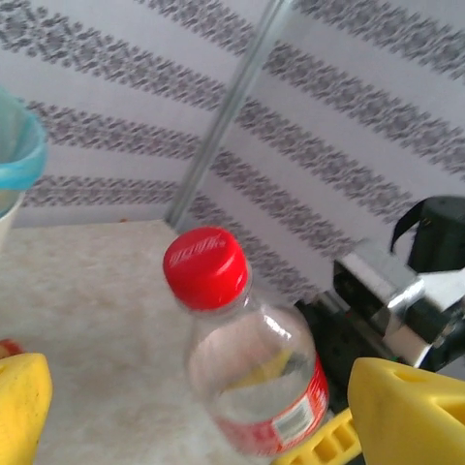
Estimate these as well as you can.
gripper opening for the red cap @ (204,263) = 2.9 cm.
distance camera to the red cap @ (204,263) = 13.8 cm.
